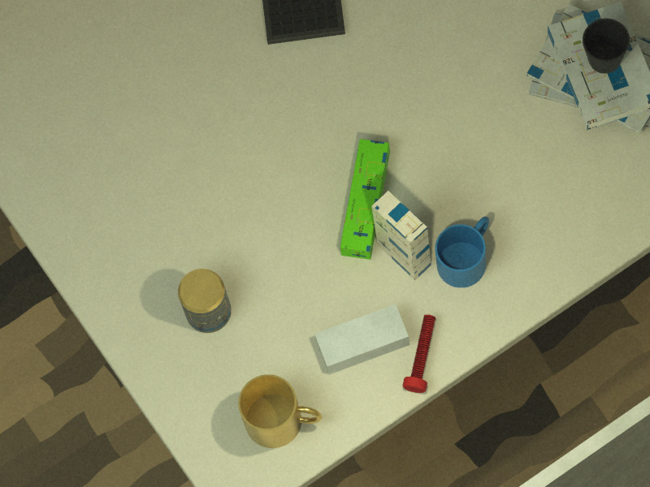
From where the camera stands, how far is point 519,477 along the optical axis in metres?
4.950

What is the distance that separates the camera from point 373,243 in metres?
4.372

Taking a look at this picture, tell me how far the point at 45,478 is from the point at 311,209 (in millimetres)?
923

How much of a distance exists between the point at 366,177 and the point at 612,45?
45.7 cm

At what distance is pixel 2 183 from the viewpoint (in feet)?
14.634

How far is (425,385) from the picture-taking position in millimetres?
4264

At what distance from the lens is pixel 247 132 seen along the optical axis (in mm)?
4460

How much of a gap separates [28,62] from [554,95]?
878mm

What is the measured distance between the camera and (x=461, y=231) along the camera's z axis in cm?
431.8

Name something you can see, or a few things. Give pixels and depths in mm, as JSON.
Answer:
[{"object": "box", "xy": [401, 234], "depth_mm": 4191}, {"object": "mug", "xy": [461, 254], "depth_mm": 4358}]

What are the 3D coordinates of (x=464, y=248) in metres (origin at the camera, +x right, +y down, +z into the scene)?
(0.224, 0.009, 4.361)

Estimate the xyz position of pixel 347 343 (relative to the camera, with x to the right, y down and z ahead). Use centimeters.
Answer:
(3.5, 15.8, 427.8)

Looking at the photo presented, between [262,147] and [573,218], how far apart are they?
52.3 centimetres

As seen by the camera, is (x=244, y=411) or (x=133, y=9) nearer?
(x=244, y=411)

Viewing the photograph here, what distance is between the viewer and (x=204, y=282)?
426.0 cm

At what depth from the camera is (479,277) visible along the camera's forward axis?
14.227ft

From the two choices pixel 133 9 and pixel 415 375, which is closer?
pixel 415 375
